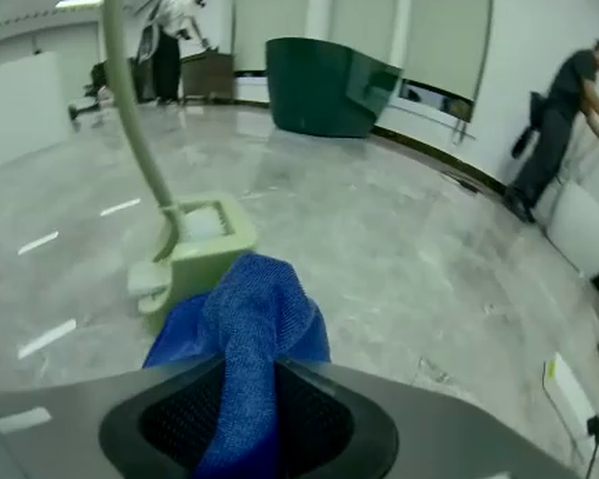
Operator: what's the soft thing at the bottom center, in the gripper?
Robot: a blue cloth
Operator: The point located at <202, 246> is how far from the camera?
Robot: Approximately 5.4in.
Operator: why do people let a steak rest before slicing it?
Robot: resting helps the meat hold on to its juices when you cut it.
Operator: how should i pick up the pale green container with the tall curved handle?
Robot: lift it by the handle, keeping it upright
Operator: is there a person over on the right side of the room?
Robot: yes, someone in dark clothes is standing at the right edge.
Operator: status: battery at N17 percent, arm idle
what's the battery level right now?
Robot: N17 percent
